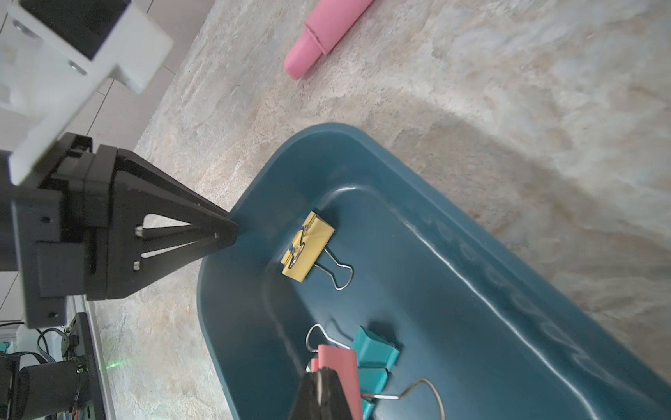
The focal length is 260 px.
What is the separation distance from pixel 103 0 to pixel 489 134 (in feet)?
0.701

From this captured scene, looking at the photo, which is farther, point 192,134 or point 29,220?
point 192,134

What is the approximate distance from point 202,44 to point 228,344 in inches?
16.49

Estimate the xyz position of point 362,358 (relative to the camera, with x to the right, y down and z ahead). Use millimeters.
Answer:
(17, 90, 164)

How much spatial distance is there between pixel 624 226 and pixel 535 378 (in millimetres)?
84

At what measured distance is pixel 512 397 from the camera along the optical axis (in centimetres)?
14.0

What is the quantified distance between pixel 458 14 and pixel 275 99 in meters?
0.178

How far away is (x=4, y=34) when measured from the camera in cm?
10.5

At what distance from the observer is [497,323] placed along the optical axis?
152mm

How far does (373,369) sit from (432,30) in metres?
0.239

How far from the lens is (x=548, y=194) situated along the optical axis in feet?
0.528

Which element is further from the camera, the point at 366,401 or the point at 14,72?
the point at 366,401

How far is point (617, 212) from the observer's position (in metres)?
0.145

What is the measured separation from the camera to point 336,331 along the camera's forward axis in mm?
193

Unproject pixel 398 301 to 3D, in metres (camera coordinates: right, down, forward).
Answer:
(0.043, 0.059, 0.179)

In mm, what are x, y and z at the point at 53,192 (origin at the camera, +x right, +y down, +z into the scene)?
(-117, -7, 102)

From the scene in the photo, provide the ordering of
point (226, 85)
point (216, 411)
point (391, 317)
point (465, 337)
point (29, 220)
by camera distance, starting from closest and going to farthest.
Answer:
point (29, 220) → point (465, 337) → point (391, 317) → point (216, 411) → point (226, 85)

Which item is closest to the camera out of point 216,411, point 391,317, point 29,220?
point 29,220

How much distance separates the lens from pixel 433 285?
6.76 inches

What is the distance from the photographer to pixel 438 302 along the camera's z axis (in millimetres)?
168

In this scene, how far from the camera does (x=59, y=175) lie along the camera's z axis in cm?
10.9

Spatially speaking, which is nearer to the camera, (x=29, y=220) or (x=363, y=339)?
(x=29, y=220)

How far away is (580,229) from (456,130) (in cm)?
8.8
